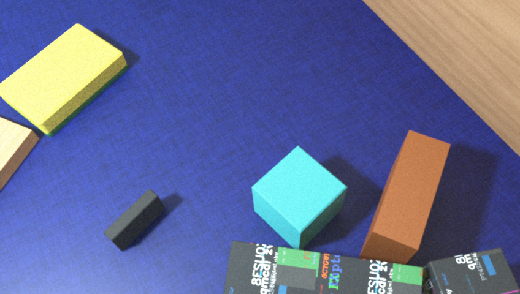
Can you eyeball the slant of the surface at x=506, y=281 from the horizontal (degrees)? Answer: ~0 degrees
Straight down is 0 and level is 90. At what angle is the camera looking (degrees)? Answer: ~29 degrees
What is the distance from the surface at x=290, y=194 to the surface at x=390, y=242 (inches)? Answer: ~3.3 in
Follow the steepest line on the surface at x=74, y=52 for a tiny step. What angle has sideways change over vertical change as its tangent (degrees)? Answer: ~90 degrees
